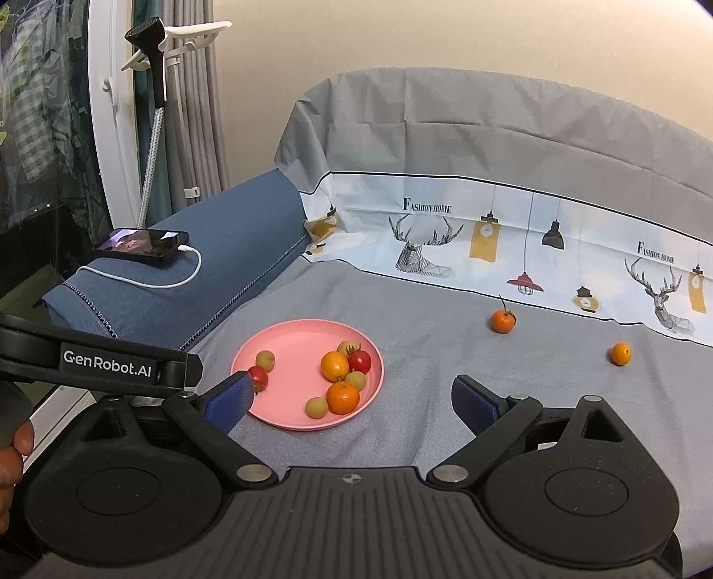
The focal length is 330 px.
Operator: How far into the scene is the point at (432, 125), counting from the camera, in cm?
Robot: Approx. 65.9 centimetres
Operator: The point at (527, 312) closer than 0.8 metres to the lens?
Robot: Yep
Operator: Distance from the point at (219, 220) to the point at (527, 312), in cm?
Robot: Approx. 57.1 centimetres
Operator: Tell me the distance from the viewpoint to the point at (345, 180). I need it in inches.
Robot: Approx. 29.6 inches
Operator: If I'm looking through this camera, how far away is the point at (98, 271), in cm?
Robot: Approx. 35.6 centimetres
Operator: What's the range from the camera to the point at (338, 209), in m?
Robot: Approx. 0.779 metres
